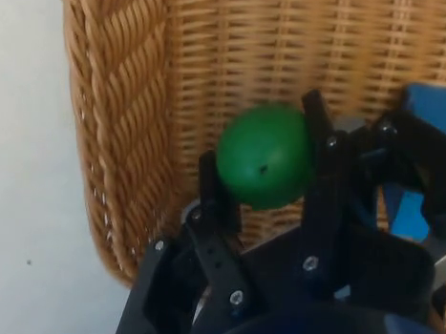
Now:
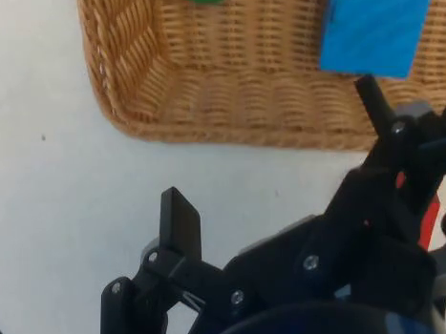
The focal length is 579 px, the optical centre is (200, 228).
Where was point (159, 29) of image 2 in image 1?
[176, 157]
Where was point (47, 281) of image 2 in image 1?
out of view
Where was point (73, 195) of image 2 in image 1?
[63, 321]
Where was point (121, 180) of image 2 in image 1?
[122, 308]
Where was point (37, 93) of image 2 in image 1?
[22, 215]
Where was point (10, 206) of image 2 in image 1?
out of view
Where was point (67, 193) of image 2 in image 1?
[56, 319]
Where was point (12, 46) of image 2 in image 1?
out of view
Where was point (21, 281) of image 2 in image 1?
out of view
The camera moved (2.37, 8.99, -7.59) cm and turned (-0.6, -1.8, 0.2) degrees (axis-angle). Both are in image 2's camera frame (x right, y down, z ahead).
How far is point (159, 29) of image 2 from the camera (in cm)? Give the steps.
In image 1: (176, 157)
Lens distortion: small
Without the rotation = (176, 157) rotated by (0.6, 1.8, -0.2) degrees = (194, 151)
Shift in y = 151 - 29 = 122 px
Pixels from centre = 151 - 228 = -77 px
Depth = (focal length * move down - pixels from centre * move ahead) / shift = (579 * 8.99 - (-77) * (-7.59)) / 122 = (5205.21 - 584.43) / 122 = 4620.78 / 122 = 37.9 cm
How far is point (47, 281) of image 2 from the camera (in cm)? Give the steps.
In image 1: out of view, so can't triangulate
Depth by eye ≈ 55.5 cm
